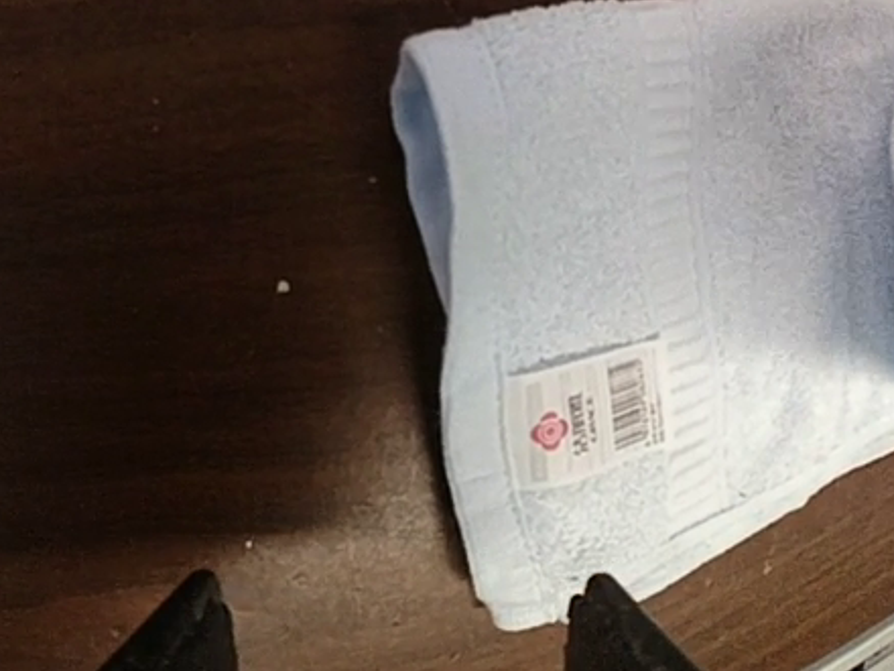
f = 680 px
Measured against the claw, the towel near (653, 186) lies right.
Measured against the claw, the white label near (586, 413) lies right.
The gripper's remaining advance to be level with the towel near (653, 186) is 10 cm.
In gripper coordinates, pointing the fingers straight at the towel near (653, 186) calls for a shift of 7 cm to the right and 3 cm up.
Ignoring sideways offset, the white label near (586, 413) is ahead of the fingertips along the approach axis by 7 cm.
